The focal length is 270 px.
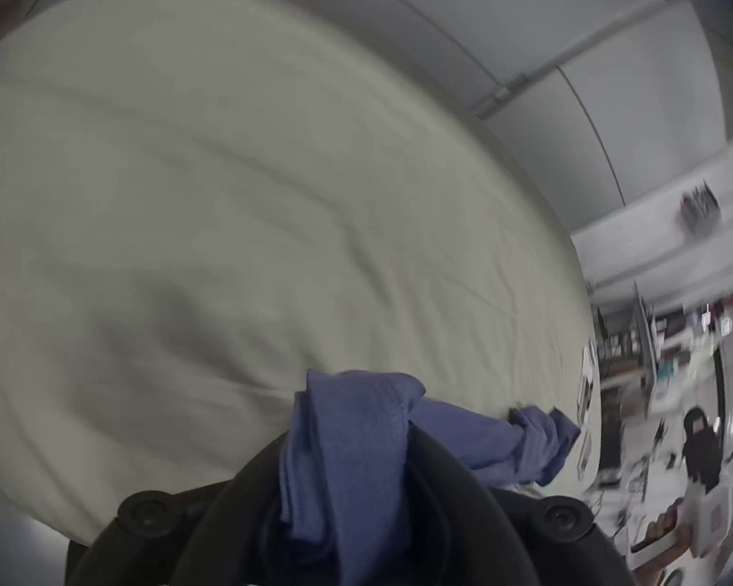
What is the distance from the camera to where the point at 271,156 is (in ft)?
0.79

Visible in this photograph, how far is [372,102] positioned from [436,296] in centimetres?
33.4

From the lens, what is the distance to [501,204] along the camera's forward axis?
0.61 metres

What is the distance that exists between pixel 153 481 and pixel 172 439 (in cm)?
3.6

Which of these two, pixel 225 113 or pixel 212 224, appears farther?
pixel 225 113

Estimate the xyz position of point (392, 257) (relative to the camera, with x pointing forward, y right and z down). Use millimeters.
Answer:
(303, 29, -40)

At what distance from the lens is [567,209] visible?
4.859 feet

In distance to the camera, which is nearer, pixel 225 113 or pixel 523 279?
pixel 225 113

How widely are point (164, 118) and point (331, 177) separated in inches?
7.49

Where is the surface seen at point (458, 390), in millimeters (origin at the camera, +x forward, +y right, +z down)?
(321, 119, 124)

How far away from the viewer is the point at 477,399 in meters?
0.34

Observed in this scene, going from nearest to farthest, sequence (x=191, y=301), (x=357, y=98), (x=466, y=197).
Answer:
(x=191, y=301) < (x=357, y=98) < (x=466, y=197)

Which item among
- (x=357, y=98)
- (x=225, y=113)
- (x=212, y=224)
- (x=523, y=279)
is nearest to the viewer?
(x=212, y=224)

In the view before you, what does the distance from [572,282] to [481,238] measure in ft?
2.97

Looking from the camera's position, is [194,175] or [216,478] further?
[194,175]

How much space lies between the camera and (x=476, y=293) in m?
0.40

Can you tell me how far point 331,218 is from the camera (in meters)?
0.27

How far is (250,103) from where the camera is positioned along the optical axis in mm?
238

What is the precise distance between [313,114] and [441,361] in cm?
34.7

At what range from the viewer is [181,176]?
7.11 inches

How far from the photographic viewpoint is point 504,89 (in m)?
0.94

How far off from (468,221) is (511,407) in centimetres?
32.9

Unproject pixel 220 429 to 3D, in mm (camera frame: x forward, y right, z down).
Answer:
(156, -101, 95)
